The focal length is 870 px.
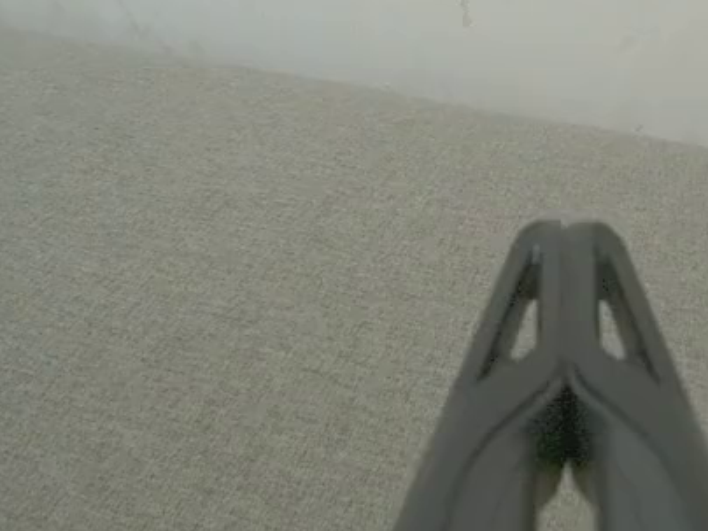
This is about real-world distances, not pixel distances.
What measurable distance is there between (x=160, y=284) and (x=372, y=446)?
0.346 feet

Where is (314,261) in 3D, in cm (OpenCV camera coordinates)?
(-1.4, -0.2, 33.9)

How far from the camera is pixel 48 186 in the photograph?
386mm

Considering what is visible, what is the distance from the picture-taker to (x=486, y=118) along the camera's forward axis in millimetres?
436

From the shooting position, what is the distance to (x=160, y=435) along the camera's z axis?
0.927 ft

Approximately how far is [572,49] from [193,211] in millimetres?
275

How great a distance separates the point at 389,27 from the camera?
1.880ft

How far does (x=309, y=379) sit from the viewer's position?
11.57 inches

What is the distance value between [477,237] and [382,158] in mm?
76

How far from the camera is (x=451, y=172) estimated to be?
388 millimetres

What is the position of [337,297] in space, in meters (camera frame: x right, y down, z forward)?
(-0.005, 0.011, 0.322)

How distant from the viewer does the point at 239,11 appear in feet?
2.023

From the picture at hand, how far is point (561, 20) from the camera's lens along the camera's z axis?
1.688ft

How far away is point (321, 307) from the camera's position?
0.318 m

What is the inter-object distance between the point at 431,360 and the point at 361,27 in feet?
1.134

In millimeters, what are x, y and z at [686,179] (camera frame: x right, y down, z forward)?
(150, -37, 378)
